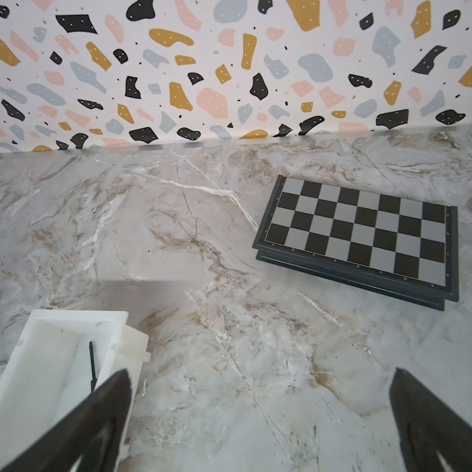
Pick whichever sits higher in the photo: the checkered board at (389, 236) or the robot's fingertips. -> The checkered board at (389, 236)
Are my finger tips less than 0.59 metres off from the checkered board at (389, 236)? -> Yep
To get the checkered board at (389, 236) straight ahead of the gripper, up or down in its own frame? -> Down
